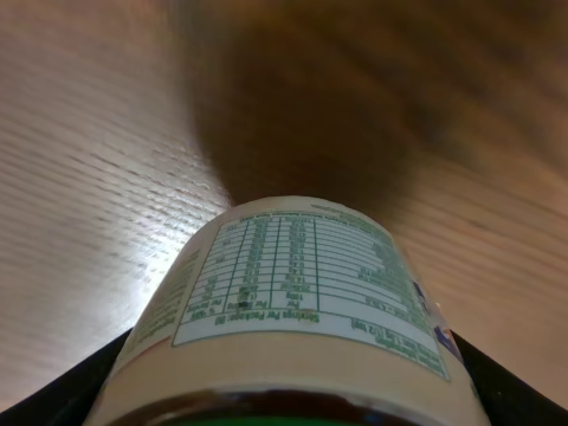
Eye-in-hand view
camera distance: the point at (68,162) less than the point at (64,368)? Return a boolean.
true
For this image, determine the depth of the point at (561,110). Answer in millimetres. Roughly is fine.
approximately 122 mm
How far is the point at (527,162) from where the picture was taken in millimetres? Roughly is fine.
approximately 128 mm
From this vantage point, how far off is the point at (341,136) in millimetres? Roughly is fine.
approximately 123 mm
